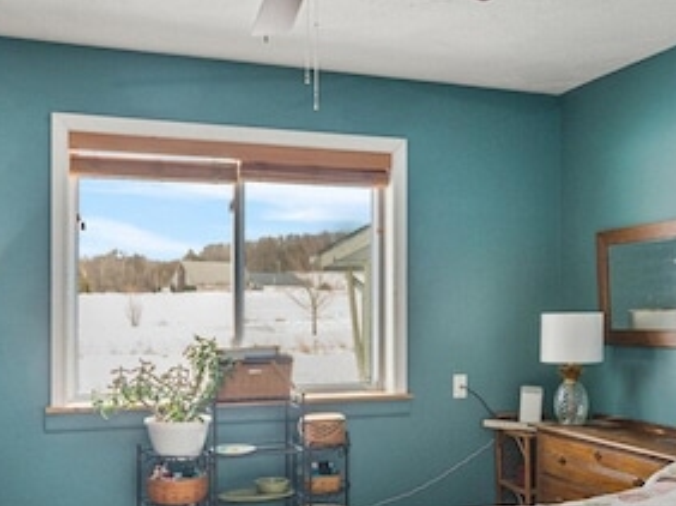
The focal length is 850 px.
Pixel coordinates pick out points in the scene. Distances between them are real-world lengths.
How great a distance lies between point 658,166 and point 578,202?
603mm

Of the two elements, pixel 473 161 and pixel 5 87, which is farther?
pixel 473 161

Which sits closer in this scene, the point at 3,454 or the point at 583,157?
the point at 3,454

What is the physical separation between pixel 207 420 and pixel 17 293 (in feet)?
3.17

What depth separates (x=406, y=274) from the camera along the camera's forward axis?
424 cm

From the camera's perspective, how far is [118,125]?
3.83 metres

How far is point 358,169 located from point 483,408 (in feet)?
4.53

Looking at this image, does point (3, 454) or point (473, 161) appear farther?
point (473, 161)

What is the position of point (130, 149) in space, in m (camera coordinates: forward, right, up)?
(3.86, -0.92, 0.45)

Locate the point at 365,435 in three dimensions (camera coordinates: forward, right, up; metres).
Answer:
(4.11, 0.14, -0.89)

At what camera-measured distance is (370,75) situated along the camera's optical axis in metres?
4.26

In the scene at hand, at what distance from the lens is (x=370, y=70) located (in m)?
4.19

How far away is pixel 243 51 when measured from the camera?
3871 millimetres

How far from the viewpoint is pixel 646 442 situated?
3.41 metres

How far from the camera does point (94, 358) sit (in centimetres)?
383

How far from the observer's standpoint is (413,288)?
4264 millimetres

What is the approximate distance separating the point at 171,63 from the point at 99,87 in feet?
1.12

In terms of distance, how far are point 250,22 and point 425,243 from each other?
56.6 inches

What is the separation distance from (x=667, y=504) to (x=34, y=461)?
2.52m

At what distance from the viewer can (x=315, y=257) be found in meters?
4.25

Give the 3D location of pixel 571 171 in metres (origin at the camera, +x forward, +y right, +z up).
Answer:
(4.53, 1.24, 0.43)
